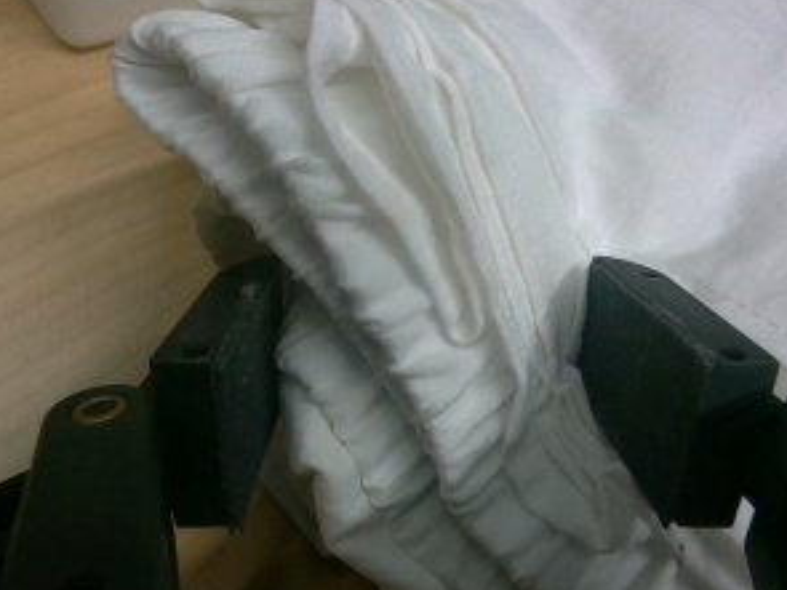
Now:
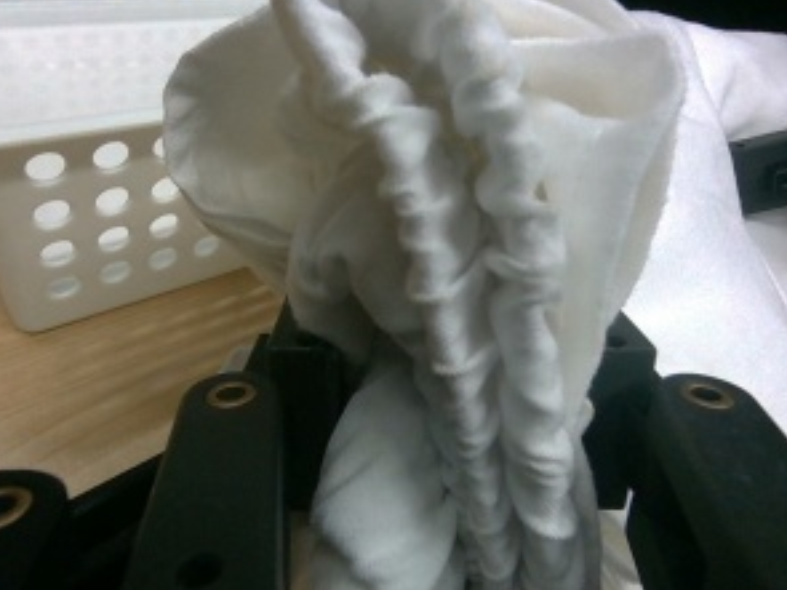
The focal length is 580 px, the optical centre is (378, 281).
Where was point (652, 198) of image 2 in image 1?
moved
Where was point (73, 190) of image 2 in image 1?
out of view
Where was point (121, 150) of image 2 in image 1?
out of view
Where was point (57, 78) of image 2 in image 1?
out of view
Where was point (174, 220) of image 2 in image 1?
out of view
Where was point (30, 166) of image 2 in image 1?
out of view
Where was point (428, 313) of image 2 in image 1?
moved
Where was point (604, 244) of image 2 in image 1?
moved
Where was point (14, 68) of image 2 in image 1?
out of view
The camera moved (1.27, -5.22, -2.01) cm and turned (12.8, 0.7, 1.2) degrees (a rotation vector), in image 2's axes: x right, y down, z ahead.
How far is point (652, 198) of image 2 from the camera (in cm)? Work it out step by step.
Same point in image 1: it moved, so can't triangulate
Estimated depth ≈ 6.8 cm
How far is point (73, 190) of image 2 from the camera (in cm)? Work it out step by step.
Same point in image 1: out of view, so can't triangulate
Estimated depth ≈ 13.8 cm
